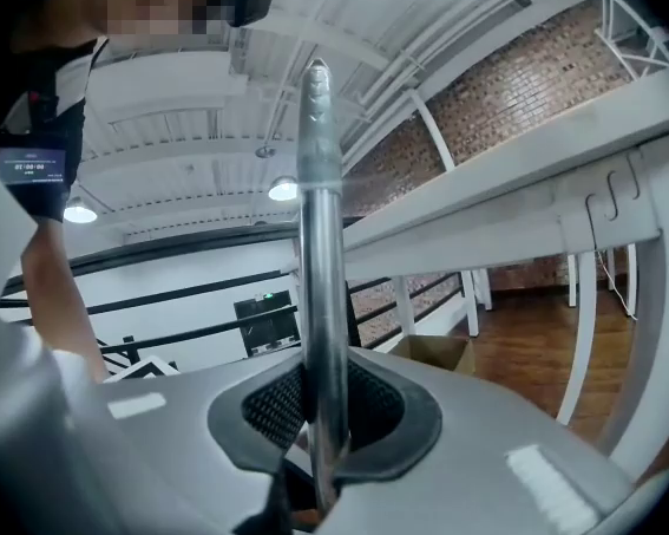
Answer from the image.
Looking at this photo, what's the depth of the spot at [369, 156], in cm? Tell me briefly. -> The estimated depth of the spot at [369, 156] from the camera is 231.2 centimetres.
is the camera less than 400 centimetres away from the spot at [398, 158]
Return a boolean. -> true
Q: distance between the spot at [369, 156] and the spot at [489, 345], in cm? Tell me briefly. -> The estimated distance from the spot at [489, 345] to the spot at [369, 156] is 258.6 centimetres.
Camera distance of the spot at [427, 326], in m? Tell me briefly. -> Measured from the camera, the spot at [427, 326] is 1.150 metres away.
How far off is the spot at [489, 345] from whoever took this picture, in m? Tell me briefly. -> Measured from the camera, the spot at [489, 345] is 0.815 metres away.
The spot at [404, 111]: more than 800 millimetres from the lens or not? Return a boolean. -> true
